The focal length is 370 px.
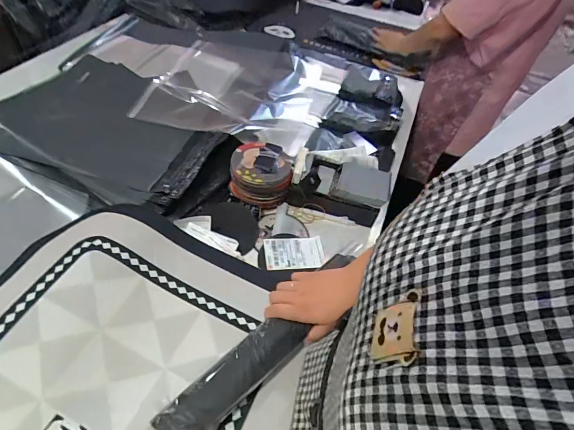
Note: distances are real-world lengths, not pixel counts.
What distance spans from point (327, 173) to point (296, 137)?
0.669ft

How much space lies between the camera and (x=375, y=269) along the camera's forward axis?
280 mm

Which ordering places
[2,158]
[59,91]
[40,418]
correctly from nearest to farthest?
[40,418] → [2,158] → [59,91]

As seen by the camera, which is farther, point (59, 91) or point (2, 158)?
point (59, 91)

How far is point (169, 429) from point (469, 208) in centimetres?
43.0

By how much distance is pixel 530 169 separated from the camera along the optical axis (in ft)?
0.736

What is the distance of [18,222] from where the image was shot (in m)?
0.740

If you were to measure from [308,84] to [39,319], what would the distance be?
3.162ft

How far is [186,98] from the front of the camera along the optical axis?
42.05 inches

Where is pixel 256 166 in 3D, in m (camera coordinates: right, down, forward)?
(-0.071, -0.113, 0.852)

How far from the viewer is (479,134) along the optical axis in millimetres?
1309

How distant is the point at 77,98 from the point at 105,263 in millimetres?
587

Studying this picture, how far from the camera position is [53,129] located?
942mm

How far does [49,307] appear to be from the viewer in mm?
547

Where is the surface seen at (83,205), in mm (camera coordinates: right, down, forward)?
(-446, -20, 776)

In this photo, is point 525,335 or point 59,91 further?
point 59,91

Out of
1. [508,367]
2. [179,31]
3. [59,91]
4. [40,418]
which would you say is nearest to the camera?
[508,367]

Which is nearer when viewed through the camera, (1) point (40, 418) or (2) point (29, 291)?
(1) point (40, 418)

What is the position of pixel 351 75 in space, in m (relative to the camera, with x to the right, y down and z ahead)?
(0.210, -0.455, 1.211)

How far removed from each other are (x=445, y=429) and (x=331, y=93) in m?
1.122

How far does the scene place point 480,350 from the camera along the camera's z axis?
7.25 inches

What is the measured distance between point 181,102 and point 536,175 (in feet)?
3.238

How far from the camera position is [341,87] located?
118.7 centimetres
